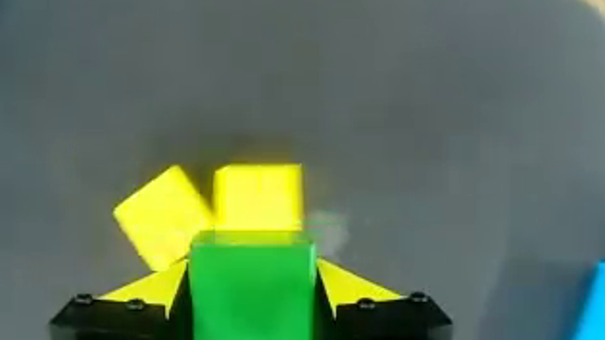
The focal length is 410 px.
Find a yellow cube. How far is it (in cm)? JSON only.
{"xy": [260, 198], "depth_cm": 14.5}
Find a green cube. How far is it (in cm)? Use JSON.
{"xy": [250, 277], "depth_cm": 10.3}
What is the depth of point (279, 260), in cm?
10.4
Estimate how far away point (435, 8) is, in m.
0.199
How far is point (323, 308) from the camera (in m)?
0.096
